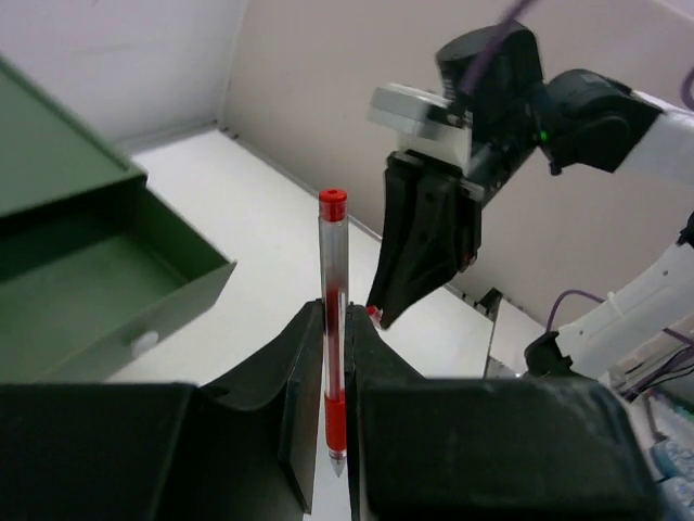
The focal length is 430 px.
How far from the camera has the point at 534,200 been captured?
2.646ft

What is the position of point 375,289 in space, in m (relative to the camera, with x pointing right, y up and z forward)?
(0.020, -0.023, 0.345)

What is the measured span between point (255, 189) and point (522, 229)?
529mm

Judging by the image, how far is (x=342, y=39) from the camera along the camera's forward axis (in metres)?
0.801

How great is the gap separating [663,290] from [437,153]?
0.350 metres

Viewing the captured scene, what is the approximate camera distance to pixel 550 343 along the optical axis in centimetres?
57.9

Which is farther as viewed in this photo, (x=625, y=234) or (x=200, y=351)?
(x=625, y=234)

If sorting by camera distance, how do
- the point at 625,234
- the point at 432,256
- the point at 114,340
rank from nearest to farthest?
the point at 114,340 < the point at 432,256 < the point at 625,234

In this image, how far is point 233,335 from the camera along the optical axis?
0.553 meters

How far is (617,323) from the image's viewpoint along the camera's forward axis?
0.503 meters

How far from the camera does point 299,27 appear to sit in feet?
2.685

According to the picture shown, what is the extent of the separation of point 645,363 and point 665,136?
63.6 cm

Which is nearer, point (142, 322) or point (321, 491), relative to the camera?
point (142, 322)

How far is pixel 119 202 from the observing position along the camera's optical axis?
1.278ft

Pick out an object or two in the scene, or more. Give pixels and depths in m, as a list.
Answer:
- red pen [333,271]: 0.137 m
- open drawer [87,277]: 0.345 m

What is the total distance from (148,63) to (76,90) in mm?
134

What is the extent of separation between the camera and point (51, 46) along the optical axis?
1.838ft

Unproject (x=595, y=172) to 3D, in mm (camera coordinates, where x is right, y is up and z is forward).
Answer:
(432, 157, 743)
